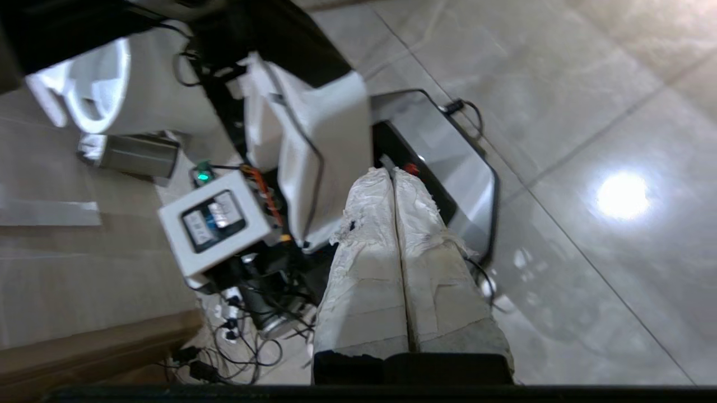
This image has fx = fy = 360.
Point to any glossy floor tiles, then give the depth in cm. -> (x=589, y=111), 73.4cm
